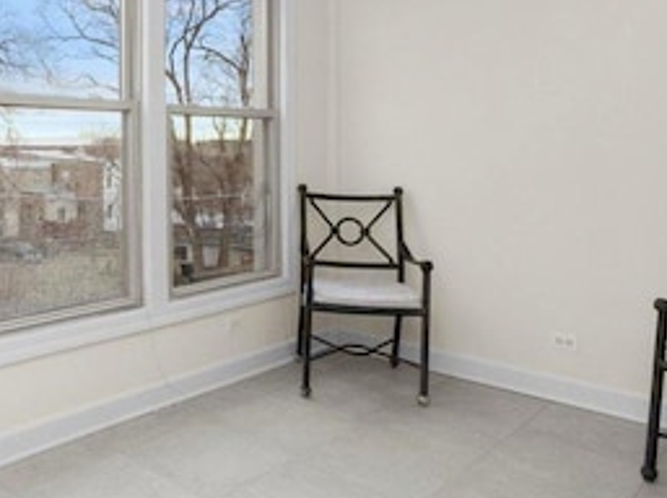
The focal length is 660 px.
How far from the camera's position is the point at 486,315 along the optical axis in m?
3.60

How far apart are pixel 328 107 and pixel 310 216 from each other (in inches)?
26.3

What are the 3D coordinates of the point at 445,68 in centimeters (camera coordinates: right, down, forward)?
(56, -98, 354)

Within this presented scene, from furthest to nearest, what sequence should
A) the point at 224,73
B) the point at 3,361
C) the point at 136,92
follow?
the point at 224,73 → the point at 136,92 → the point at 3,361

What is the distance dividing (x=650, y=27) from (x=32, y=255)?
2798mm

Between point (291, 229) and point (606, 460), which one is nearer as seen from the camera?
point (606, 460)

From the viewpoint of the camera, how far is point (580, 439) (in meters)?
3.02

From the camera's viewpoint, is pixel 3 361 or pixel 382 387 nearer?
pixel 3 361

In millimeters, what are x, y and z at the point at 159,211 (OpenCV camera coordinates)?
(-827, -189, 3001)

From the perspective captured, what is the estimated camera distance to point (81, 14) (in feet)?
8.71

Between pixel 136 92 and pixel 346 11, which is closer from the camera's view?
pixel 136 92

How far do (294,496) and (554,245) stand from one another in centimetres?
174

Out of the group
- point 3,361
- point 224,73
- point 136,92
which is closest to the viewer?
point 3,361

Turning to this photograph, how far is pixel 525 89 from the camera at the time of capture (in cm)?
331

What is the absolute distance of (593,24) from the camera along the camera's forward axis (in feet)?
10.2

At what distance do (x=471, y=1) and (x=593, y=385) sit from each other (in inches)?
76.1

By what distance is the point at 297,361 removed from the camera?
3.82 meters

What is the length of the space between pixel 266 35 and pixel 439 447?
7.54ft

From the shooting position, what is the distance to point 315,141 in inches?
154

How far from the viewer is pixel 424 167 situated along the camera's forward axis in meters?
3.68

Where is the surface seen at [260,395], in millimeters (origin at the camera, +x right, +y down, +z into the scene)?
(-383, 676, 3289)

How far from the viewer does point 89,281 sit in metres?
2.85

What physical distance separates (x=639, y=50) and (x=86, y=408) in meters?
2.82
